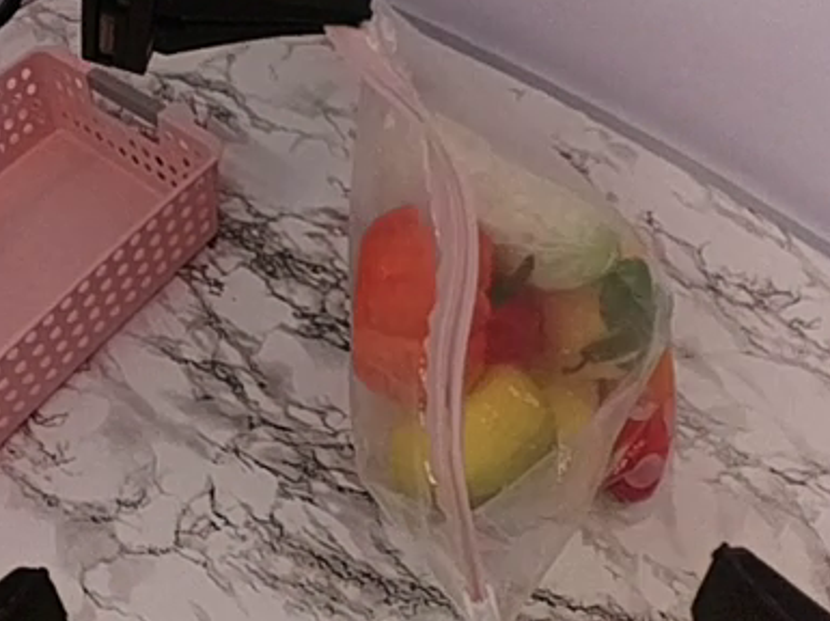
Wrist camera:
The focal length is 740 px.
1. Do you agree or disagree: the gripper isn't to the left of the yellow fruit at (x=509, y=428) in the wrist camera image.
Disagree.
2. If y counts upward from the bottom of the image, does min(y of the whitish-green cabbage at (x=535, y=221), y of the yellow fruit at (x=509, y=428)) equal the y of the whitish-green cabbage at (x=535, y=221)?
No.
3. From the camera's view, to sweep the yellow fruit at (x=509, y=428) away from the gripper, do you sweep to the right?
Yes.
4. If fog creeps into the image from the bottom edge, which of the whitish-green cabbage at (x=535, y=221) or the yellow fruit at (x=509, y=428) is swallowed first?
The yellow fruit.
